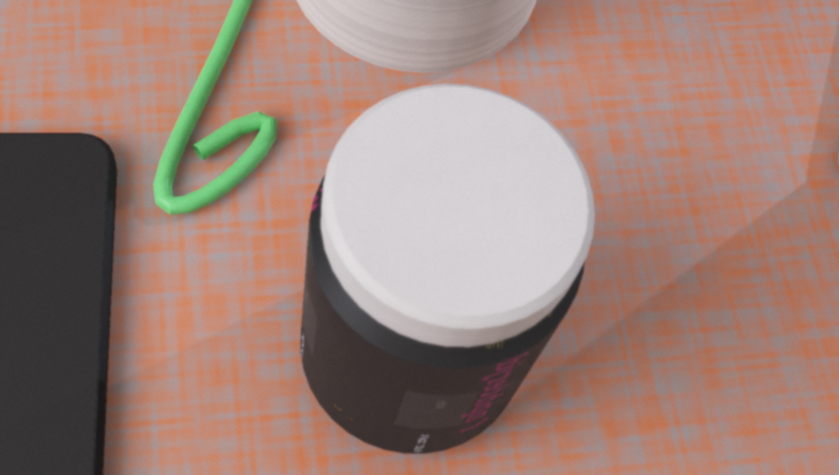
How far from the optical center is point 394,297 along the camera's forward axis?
23.2 centimetres

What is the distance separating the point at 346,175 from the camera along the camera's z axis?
242 millimetres

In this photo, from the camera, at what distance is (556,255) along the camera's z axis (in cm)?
24.0

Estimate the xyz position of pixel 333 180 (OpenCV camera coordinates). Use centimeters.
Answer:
(-1.8, -1.2, 24.1)

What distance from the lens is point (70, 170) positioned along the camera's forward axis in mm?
335

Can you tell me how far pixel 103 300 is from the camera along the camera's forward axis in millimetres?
320

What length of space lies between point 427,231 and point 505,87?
0.486 feet

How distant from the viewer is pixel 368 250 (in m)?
0.235

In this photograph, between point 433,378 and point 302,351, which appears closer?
point 433,378

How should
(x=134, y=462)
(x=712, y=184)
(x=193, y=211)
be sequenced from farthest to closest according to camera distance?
(x=712, y=184)
(x=193, y=211)
(x=134, y=462)

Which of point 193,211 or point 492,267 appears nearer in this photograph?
point 492,267

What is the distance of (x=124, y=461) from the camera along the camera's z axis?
0.309m

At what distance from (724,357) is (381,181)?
0.151 meters

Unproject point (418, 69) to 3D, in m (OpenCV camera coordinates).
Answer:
(0.000, -0.055, 0.373)

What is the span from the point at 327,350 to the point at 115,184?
0.340 ft

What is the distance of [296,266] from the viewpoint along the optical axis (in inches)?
13.38

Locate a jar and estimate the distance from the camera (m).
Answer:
(439, 263), 0.236 m

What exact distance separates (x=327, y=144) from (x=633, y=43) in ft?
0.375
